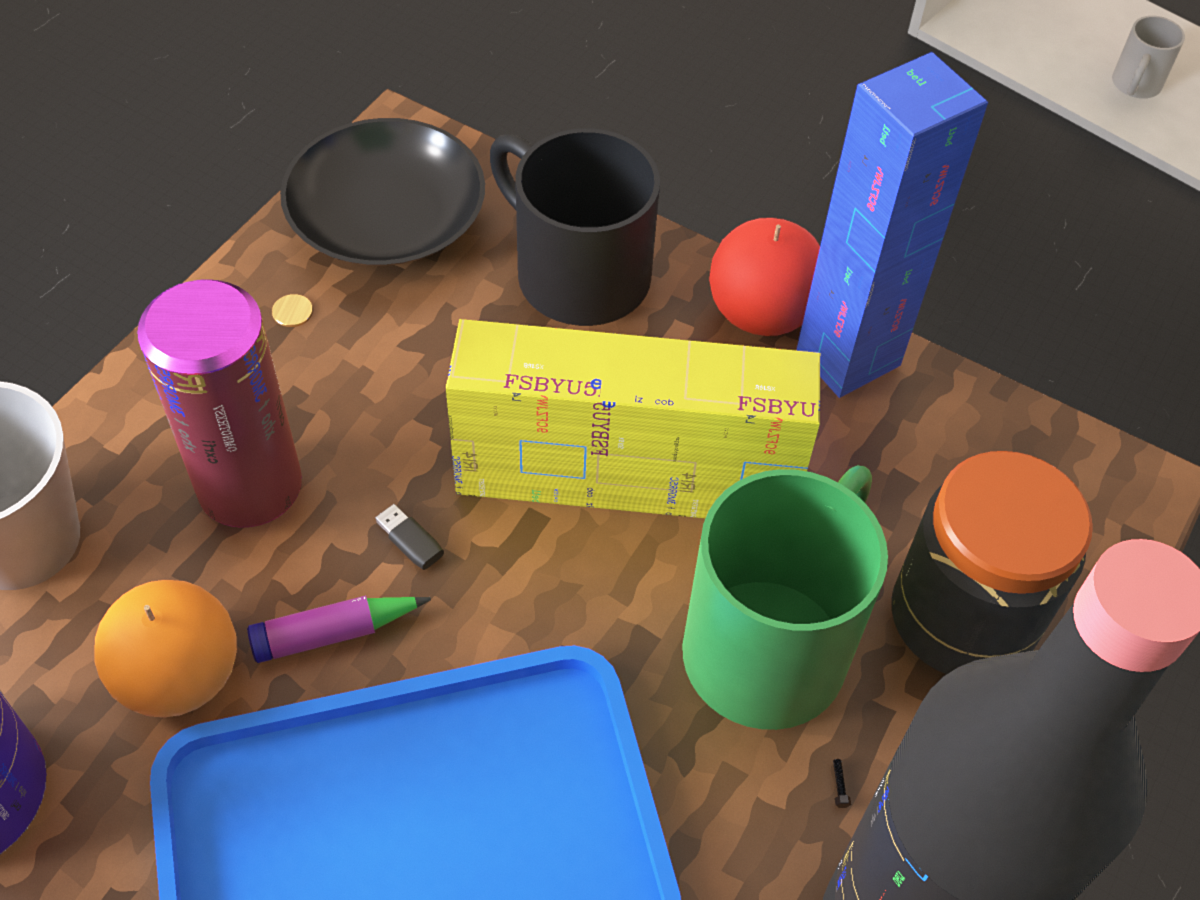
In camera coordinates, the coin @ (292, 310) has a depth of 795 mm.
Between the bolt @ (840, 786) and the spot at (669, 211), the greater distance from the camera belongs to the spot at (669, 211).
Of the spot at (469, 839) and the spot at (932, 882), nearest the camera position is the spot at (932, 882).
